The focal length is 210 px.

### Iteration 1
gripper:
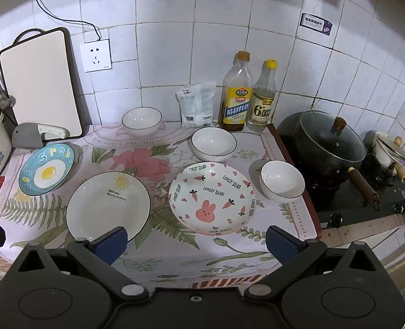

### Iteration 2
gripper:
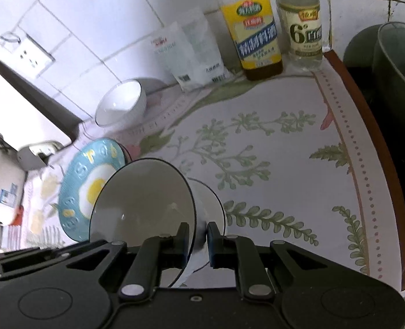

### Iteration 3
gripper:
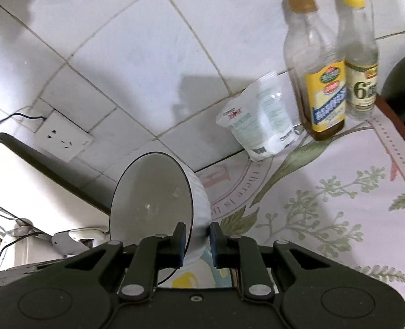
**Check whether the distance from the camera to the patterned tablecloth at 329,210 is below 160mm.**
no

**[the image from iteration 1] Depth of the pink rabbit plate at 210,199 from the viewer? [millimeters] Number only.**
504

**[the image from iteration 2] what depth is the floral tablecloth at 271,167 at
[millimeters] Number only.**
293

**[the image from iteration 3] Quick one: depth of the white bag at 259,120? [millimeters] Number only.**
329

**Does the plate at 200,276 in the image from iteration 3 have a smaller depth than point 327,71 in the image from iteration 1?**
yes

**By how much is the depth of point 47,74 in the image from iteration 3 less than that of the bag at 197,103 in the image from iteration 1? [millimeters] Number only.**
412

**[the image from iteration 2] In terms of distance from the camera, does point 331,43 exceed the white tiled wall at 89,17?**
yes

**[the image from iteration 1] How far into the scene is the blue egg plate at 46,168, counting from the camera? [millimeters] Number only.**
521

